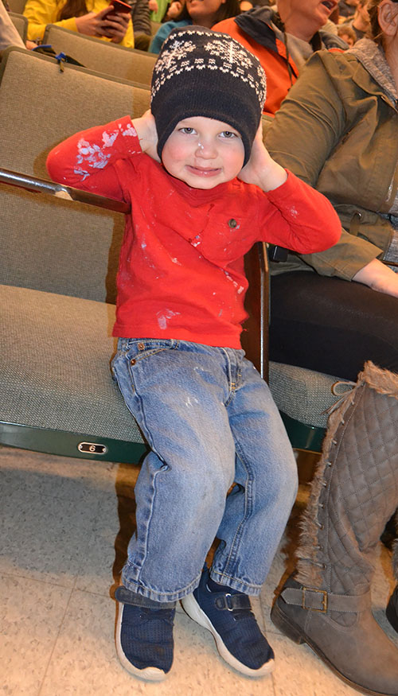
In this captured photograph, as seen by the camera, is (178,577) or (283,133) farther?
(283,133)

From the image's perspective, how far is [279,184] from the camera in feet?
3.76

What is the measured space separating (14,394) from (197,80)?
0.61 metres

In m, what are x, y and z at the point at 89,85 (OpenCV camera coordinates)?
(-0.31, -0.74, 1.70)

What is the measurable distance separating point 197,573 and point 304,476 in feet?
3.12

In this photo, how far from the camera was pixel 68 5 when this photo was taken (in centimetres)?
263

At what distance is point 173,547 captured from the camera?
97cm

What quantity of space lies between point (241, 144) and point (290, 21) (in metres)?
1.25

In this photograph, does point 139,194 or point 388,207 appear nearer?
point 139,194

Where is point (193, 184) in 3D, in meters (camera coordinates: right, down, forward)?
(-0.01, -0.29, 1.06)

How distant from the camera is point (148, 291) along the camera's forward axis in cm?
112

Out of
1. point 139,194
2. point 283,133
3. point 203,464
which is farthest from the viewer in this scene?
point 283,133

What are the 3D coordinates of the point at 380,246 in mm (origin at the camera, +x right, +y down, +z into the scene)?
(422, -235, 1392)

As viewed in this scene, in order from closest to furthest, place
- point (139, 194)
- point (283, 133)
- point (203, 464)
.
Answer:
point (203, 464) → point (139, 194) → point (283, 133)

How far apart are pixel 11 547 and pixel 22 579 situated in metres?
0.12

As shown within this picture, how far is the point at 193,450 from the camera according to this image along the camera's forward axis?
38.4 inches

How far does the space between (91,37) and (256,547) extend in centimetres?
207

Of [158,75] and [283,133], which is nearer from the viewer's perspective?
[158,75]

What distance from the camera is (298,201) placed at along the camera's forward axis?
3.79ft

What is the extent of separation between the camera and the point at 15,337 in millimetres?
1092

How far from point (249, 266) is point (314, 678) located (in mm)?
811

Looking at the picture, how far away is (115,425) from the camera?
3.51 feet

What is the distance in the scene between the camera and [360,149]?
135 centimetres
